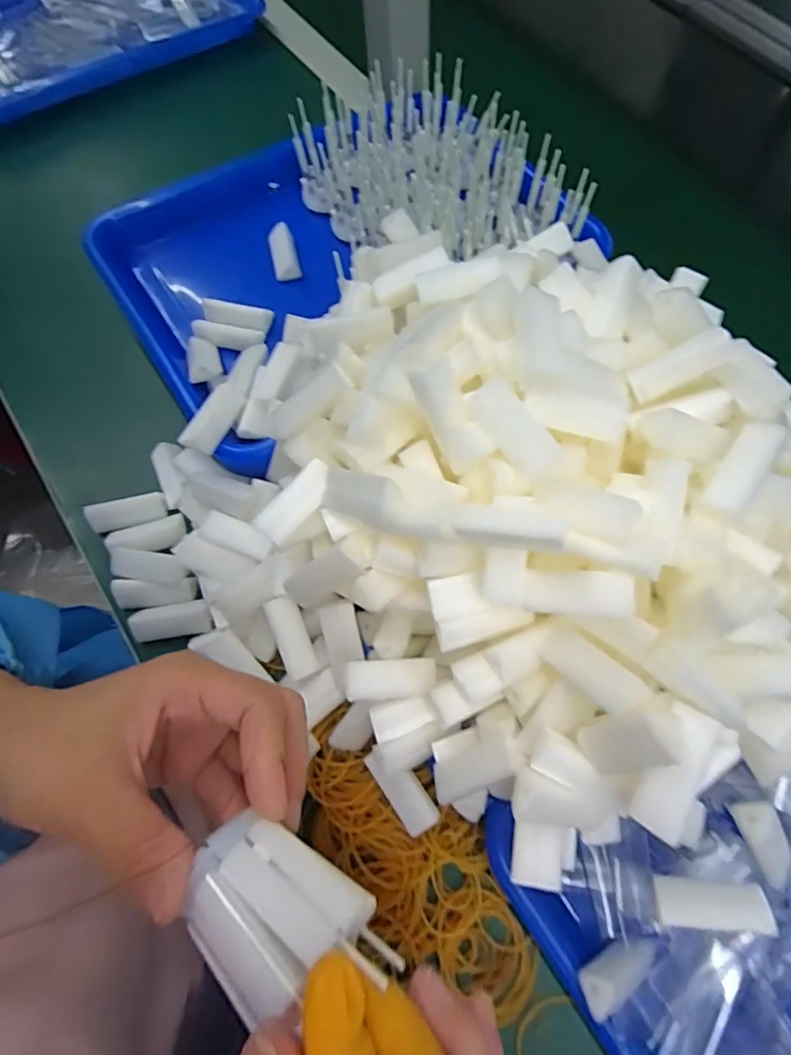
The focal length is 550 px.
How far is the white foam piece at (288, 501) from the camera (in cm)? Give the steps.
Edge pixels: (328, 469), (267, 537)
Actual size ≈ 4.5 cm
Apparent size = sqrt((328 - 267)^2 + (537 - 469)^2) = 91 px
Distance = focal length * actual size / apparent size = 550 * 4.5 / 91 = 27.2 cm
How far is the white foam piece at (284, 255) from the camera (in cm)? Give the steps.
Edge pixels: (276, 223), (290, 282)
Actual size ≈ 4.6 cm
Apparent size = sqrt((290 - 276)^2 + (282 - 223)^2) = 61 px
Distance = focal length * actual size / apparent size = 550 * 4.6 / 61 = 41.5 cm
